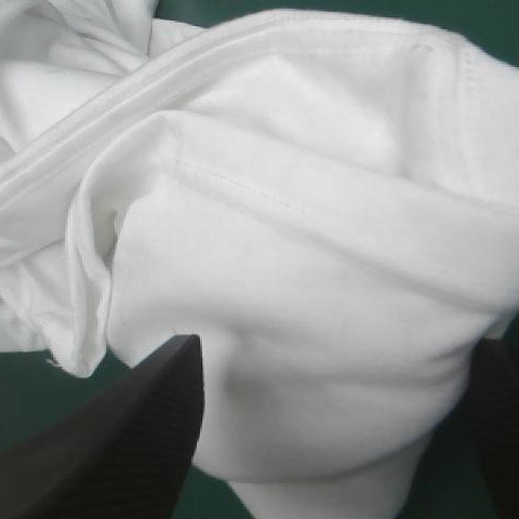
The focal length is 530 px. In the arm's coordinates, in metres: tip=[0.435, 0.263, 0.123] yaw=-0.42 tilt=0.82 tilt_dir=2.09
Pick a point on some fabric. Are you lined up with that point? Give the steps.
Fabric: at (323, 194)
Spot straight below the gripper: (336, 374)
Offset right in the picture ≈ -0.004 m
Offset up in the picture ≈ 0.042 m
Picture right, in the arm's axes = (cos(yaw), sin(yaw)) = (cos(-0.42), sin(-0.42)) = (0.913, -0.408)
Picture up, in the arm's axes = (-sin(yaw), cos(yaw)) = (0.408, 0.913)
Move = offset right · picture right + offset up · picture up = -0.004 · (0.913, -0.408) + 0.042 · (0.408, 0.913) = (0.013, 0.040) m
Target = tip + move = (0.435, 0.263) + (0.013, 0.040) = (0.448, 0.303) m
Distance to move = √(0.013² + 0.040²) = 0.042 m
Lined up (within 0.02 m)? 0.042 ≥ 0.02, so no
